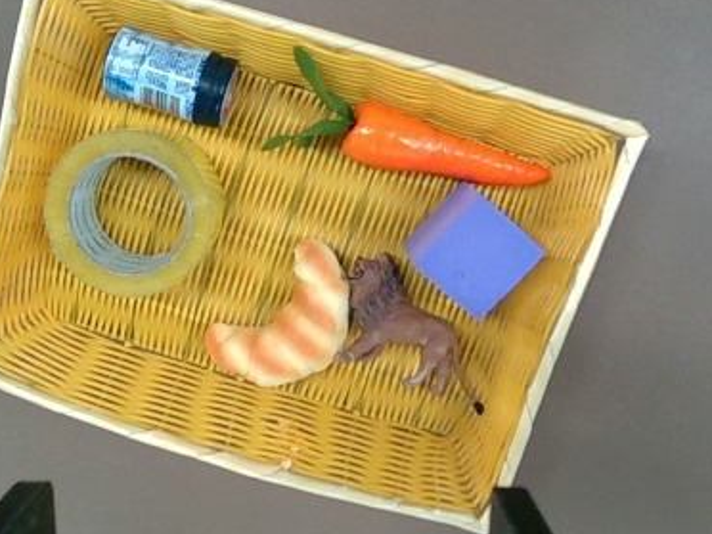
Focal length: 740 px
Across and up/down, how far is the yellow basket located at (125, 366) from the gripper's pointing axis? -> left by 0.134 m, then down by 0.080 m
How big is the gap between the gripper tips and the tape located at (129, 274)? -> 0.354 m
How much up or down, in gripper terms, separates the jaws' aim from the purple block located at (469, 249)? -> up by 0.014 m
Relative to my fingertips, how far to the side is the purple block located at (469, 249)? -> right by 0.103 m
